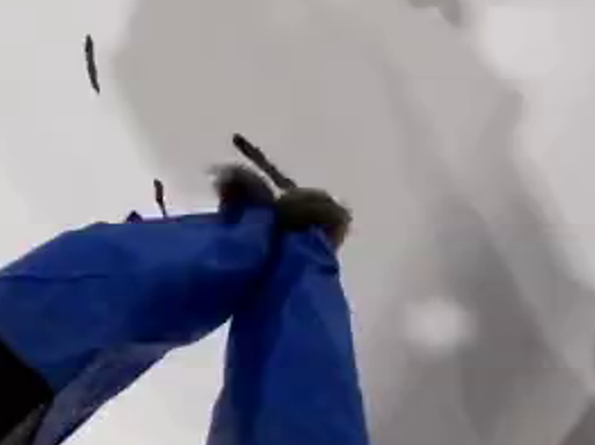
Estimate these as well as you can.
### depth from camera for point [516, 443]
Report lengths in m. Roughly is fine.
0.21 metres

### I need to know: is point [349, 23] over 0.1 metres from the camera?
yes

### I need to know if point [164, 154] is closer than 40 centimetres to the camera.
yes

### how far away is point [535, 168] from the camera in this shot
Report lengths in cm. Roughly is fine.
19 centimetres

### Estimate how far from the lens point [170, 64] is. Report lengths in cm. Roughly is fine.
21 centimetres

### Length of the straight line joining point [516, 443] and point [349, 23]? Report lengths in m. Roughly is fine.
0.09 metres

